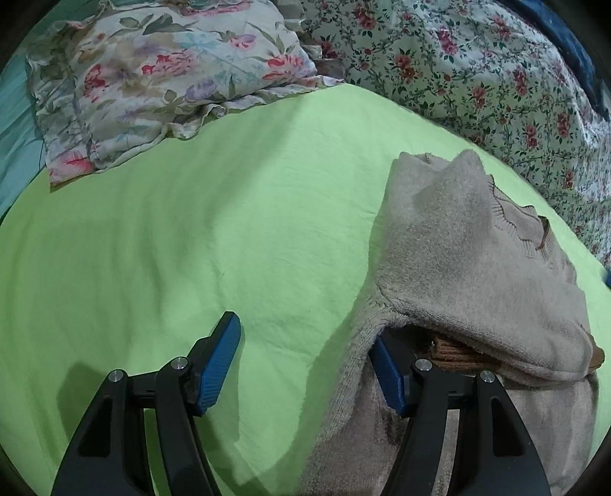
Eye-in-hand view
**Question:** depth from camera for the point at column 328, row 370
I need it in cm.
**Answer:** approx. 10.4 centimetres

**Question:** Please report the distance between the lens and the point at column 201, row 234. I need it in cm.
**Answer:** approx. 14.0 centimetres

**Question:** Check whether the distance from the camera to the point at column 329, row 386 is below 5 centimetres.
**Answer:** no

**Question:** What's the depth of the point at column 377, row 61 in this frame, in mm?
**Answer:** approx. 282 millimetres

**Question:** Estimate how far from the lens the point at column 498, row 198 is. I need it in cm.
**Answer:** approx. 20.4 centimetres

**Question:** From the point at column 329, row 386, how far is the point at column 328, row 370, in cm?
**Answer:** approx. 0.8 centimetres

